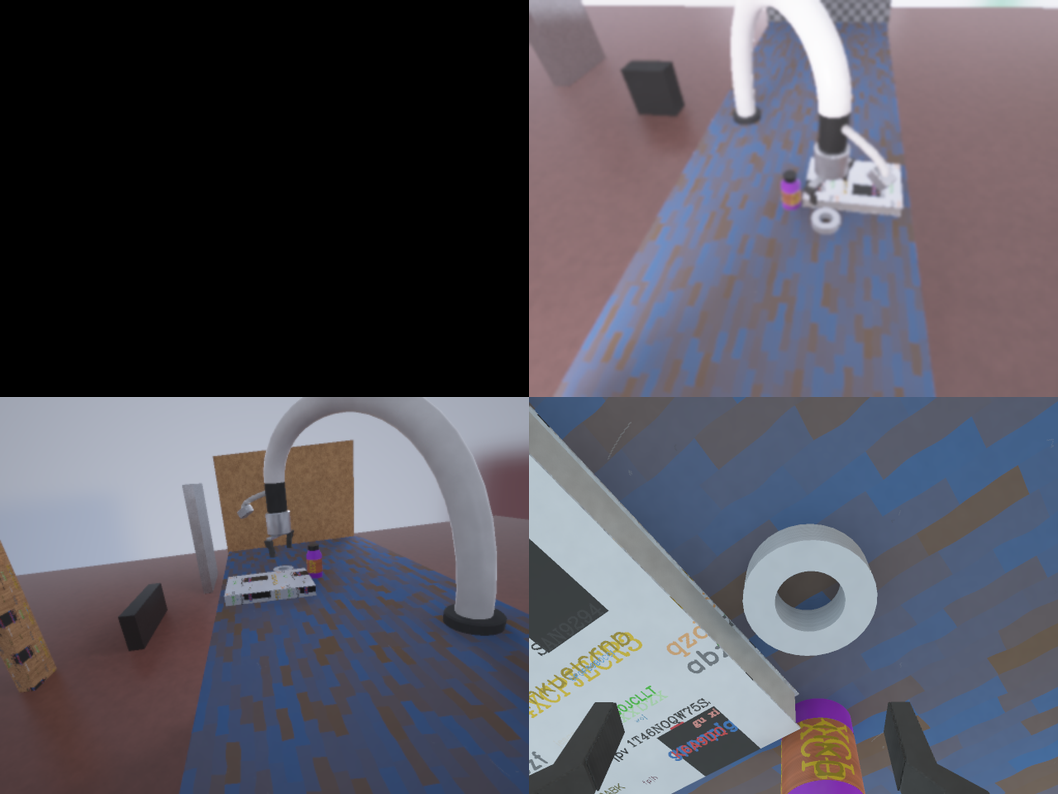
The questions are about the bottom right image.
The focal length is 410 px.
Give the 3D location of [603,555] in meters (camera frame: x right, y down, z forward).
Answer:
(-0.076, -0.016, 0.166)

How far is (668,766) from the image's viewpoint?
23.0cm

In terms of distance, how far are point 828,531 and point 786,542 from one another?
0.070 feet

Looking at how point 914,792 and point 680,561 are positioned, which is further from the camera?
point 680,561

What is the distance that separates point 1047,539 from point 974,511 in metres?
0.04

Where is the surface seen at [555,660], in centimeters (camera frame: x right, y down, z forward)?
(-11.0, 3.0, 19.2)

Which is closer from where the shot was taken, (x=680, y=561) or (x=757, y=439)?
(x=757, y=439)

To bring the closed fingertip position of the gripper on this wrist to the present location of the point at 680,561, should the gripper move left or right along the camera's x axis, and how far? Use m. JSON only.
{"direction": "left", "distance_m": 0.039}

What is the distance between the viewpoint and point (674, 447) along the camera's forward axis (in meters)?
0.17

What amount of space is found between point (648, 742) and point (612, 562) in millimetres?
105

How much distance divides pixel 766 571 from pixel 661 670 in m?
0.07

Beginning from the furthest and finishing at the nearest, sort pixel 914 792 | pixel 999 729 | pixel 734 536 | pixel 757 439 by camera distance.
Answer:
1. pixel 999 729
2. pixel 734 536
3. pixel 757 439
4. pixel 914 792

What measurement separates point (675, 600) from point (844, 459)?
94 millimetres

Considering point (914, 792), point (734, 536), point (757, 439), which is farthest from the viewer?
point (734, 536)

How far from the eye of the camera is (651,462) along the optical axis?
173 mm

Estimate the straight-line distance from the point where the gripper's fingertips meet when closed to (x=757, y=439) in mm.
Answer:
109

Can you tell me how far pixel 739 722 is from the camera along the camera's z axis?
214 millimetres

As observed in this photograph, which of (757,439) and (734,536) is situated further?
(734,536)

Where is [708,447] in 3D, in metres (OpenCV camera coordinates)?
(-0.035, -0.061, 0.171)

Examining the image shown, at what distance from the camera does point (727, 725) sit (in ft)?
0.71

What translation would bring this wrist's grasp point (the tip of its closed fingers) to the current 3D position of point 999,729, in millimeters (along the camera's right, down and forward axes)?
(143, 42, 116)

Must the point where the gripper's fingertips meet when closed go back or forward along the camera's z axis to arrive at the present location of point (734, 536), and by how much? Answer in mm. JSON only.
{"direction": "forward", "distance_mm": 47}

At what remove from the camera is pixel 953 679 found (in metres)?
0.24

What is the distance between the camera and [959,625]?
21.9 cm

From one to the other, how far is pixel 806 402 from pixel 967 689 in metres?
0.18

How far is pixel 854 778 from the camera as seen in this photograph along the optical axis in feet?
0.67

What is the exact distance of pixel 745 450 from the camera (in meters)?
0.17
